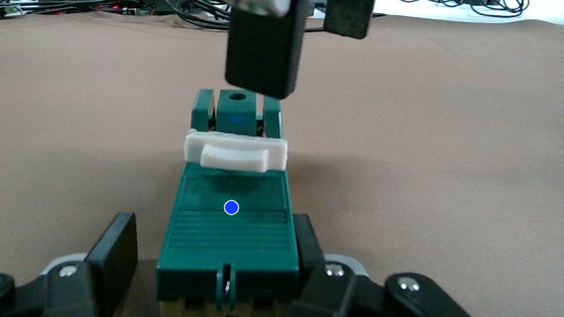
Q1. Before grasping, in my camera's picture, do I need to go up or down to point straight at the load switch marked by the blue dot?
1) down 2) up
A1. 2

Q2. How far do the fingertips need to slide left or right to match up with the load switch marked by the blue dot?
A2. Right: 6 mm

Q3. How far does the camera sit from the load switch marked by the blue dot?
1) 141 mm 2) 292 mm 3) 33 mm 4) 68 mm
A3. 1

